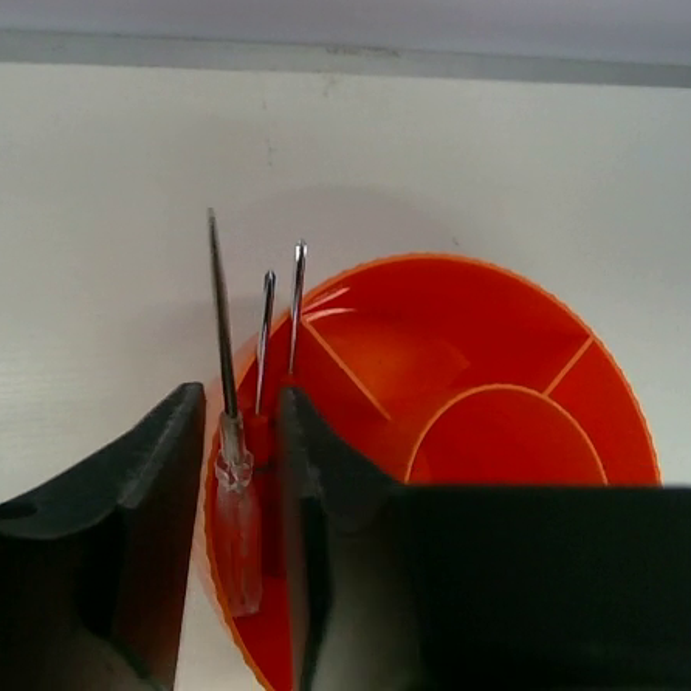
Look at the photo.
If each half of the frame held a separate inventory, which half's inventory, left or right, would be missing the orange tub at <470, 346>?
Left.
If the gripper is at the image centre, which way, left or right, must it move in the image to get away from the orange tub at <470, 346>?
Left.
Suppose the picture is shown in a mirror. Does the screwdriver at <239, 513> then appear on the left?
No.
